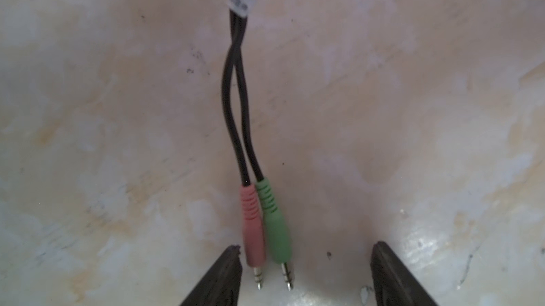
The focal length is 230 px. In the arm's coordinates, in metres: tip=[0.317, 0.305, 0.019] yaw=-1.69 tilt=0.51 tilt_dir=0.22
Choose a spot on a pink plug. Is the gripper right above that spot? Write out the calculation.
Pink plug: pixel (251, 229)
Spot straight below the gripper: (305, 246)
Gap right in the picture ≈ -0.022 m
Gap up in the picture ≈ 0.008 m
Picture right, in the arm's axes = (cos(yaw), sin(yaw)) = (cos(-1.69), sin(-1.69)) = (-0.119, -0.993)
Picture up, in the arm's axes = (-sin(yaw), cos(yaw)) = (0.993, -0.119)
Move = gap right · picture right + gap up · picture up = -0.022 · (-0.119, -0.993) + 0.008 · (0.993, -0.119) = (0.011, 0.021) m
Goal = tip + move = (0.317, 0.305) + (0.011, 0.021) = (0.328, 0.326) m
Length of the move = √(0.011² + 0.021²) = 0.024 m
Lined up (within 0.02 m)? 0.024 ≥ 0.02, so no
